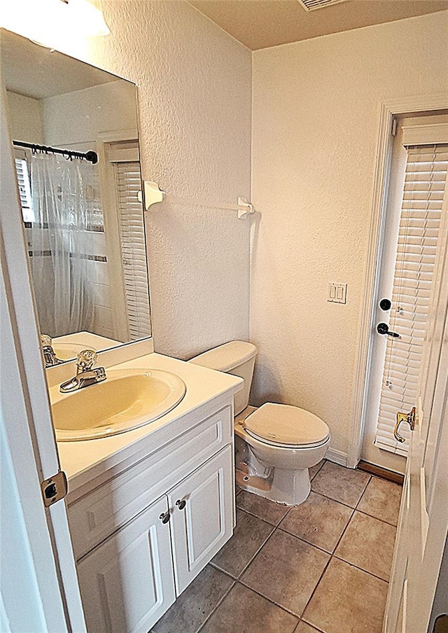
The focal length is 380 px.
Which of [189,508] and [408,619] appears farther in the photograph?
[189,508]

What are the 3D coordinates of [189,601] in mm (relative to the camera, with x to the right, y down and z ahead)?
(-135, 1110, 1484)

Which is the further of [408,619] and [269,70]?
[269,70]

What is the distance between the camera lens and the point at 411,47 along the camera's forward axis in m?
1.68

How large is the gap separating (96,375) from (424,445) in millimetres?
1072

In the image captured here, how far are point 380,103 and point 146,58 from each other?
1.08m

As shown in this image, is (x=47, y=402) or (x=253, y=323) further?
(x=253, y=323)

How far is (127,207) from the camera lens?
1565 millimetres

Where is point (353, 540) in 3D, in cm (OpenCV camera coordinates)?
(60, 104, 177)

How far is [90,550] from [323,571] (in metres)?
1.08

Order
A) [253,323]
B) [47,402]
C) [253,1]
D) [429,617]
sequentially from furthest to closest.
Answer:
[253,323], [253,1], [47,402], [429,617]

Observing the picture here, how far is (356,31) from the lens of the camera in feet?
5.83

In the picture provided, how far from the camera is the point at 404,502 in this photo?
1.15m

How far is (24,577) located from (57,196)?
3.69 feet

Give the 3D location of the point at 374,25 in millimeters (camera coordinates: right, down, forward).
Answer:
(683, -1323, 1730)

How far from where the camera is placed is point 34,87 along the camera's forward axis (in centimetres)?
121

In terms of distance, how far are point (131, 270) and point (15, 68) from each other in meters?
0.77

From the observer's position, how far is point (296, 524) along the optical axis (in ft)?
6.12

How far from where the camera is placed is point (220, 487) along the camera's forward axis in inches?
59.0

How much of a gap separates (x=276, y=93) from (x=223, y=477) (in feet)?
6.39

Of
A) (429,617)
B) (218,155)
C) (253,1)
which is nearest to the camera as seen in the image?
(429,617)

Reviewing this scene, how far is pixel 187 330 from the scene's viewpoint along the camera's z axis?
1.94 metres

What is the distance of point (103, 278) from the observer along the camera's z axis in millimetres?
1539
